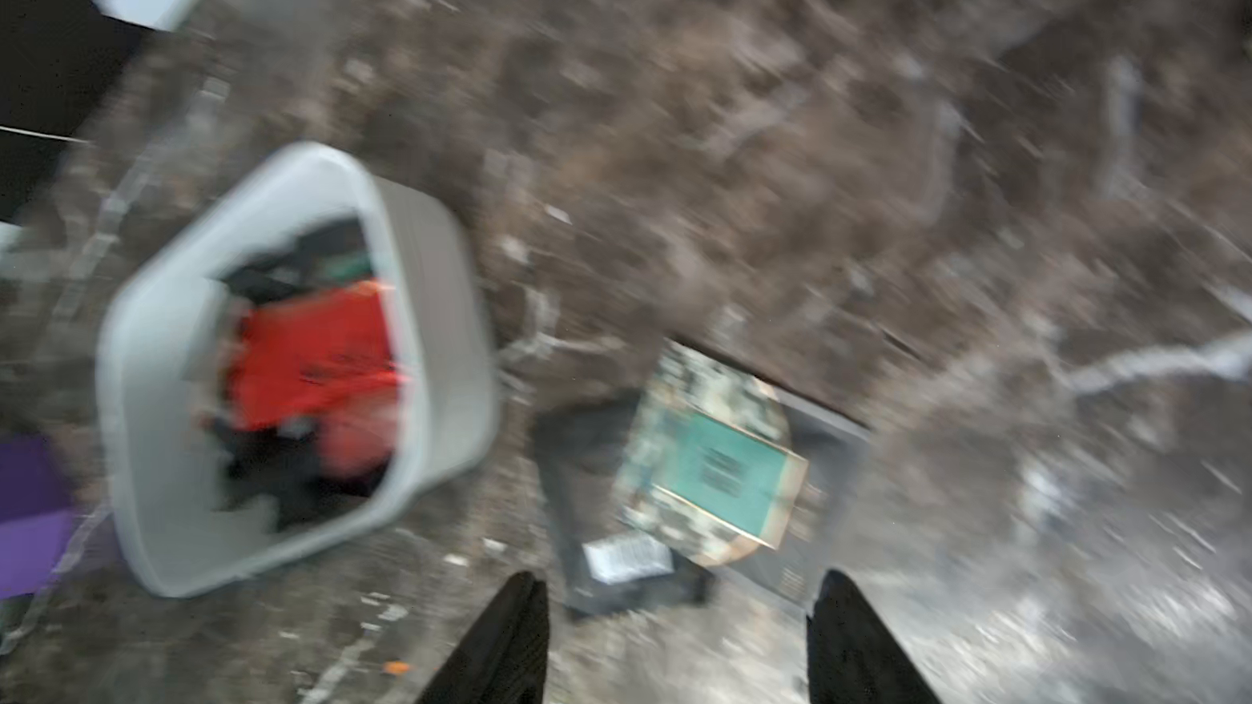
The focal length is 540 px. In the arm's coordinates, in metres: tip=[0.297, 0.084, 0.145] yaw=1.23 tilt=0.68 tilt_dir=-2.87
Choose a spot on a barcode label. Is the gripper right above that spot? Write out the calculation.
Barcode label: pixel (626, 556)
Where the gripper would land: (815, 444)
Offset right in the picture ≈ -0.086 m
Offset up in the picture ≈ -0.055 m
Picture right, in the arm's axes = (cos(yaw), sin(yaw)) = (cos(1.23), sin(1.23)) = (0.334, 0.942)
Picture up, in the arm's axes = (-sin(yaw), cos(yaw)) = (-0.942, 0.334)
Move = offset right × picture right + offset up × picture up = -0.086 × (0.334, 0.942) + (-0.055) × (-0.942, 0.334) = (0.023, -0.099) m
Target = tip + move = (0.297, 0.084) + (0.023, -0.099) = (0.320, -0.015) m
Distance to move = √(0.023² + (-0.099)²) = 0.102 m
Lined up (within 0.02 m)? 0.102 ≥ 0.02, so no
